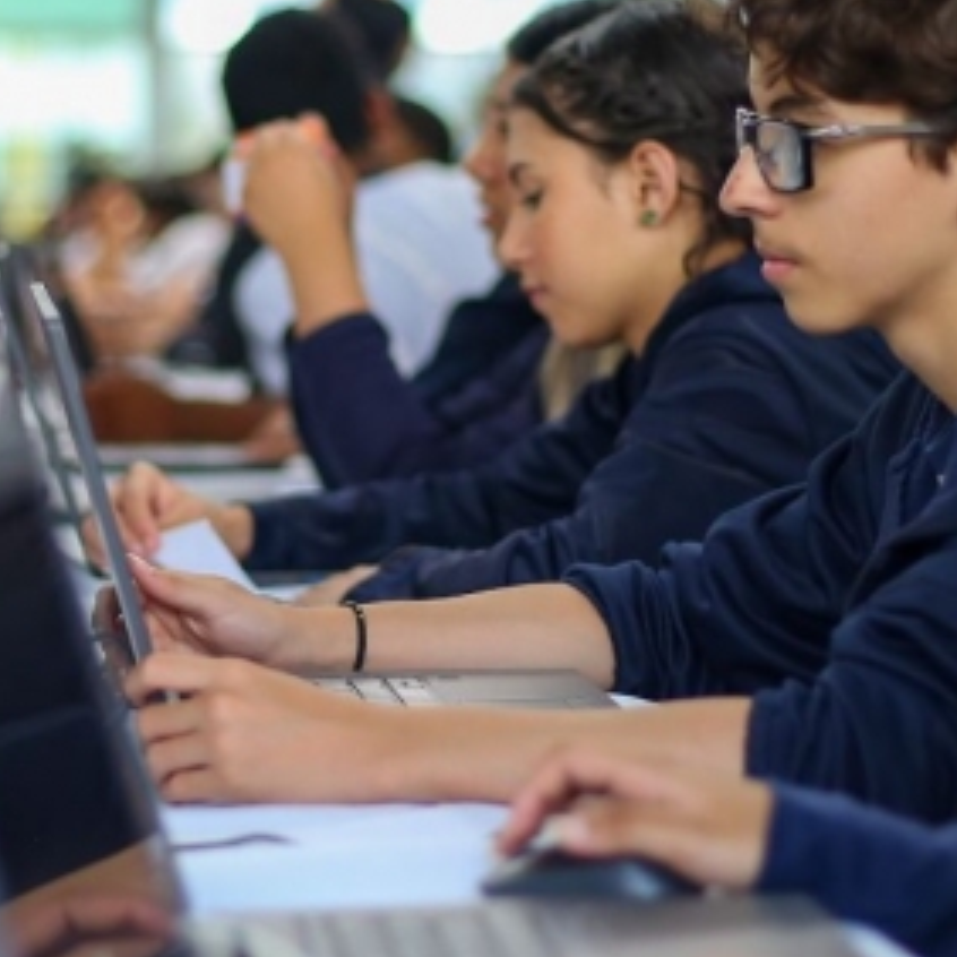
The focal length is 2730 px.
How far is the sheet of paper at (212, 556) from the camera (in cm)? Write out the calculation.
Edge pixels: (153, 556), (257, 586)
Real size ≈ 11.9 cm
Size in the image = √((257 − 153)² + (586 − 556)²) = 108 px
Distance from the camera = focal length × real size / size in the image = 2730 × 11.9 / 108 = 300.8 cm
